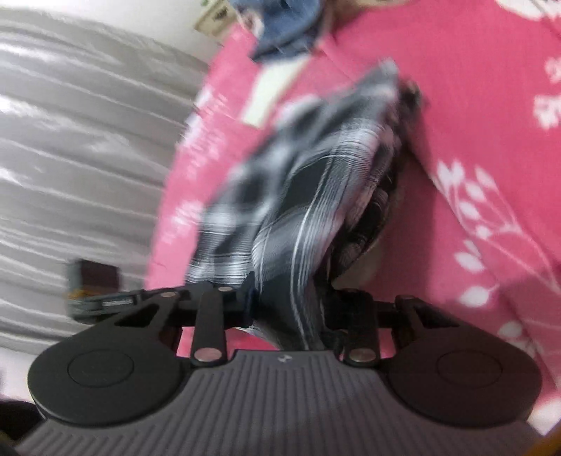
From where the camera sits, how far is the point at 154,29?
111.7 cm

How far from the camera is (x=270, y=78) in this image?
1.047 ft

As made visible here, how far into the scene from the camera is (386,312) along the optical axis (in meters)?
0.084

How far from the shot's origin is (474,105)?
0.409 feet

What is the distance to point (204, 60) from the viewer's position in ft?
4.526

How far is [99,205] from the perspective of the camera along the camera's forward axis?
1.167 m

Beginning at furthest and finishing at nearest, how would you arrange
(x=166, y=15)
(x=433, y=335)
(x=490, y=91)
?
(x=166, y=15) > (x=490, y=91) > (x=433, y=335)

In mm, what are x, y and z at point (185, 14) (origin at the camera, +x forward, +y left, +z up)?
(1168, 623, 1269)

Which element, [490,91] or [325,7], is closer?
[490,91]

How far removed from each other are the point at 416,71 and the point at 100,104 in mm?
1530

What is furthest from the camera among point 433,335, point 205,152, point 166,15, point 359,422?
point 166,15

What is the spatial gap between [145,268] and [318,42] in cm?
158.5

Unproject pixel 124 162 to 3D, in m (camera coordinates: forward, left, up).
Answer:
(1.233, 0.890, 0.304)

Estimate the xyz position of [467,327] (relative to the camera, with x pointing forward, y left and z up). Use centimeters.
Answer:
(6.1, -5.6, -3.4)

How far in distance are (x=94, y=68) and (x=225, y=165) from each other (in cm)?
139.7

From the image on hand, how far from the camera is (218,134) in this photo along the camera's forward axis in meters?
0.391

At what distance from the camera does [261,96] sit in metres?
0.325

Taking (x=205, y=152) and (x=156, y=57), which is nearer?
(x=205, y=152)

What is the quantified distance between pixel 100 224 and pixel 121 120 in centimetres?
59.5

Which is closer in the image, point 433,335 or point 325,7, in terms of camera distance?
point 433,335

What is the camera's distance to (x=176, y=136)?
4.492 feet

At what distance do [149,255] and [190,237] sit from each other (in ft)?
4.228

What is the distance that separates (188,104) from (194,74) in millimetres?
202
